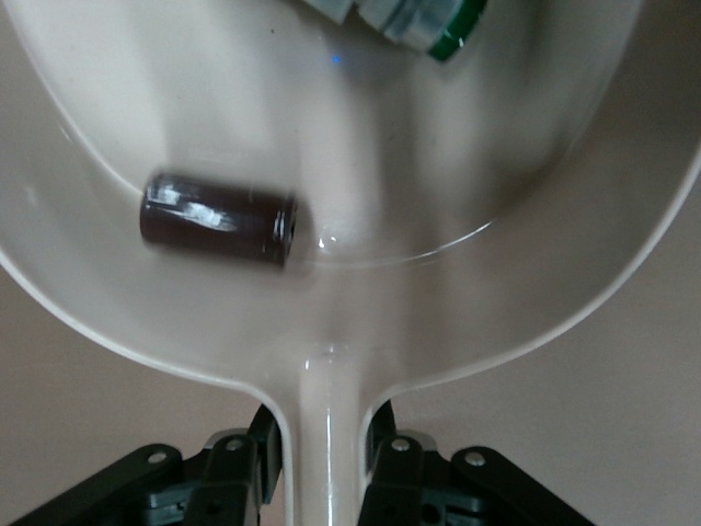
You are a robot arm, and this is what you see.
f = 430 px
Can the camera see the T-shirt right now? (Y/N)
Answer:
N
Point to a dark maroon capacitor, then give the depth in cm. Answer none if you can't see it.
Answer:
x=217, y=217, 16.7 cm
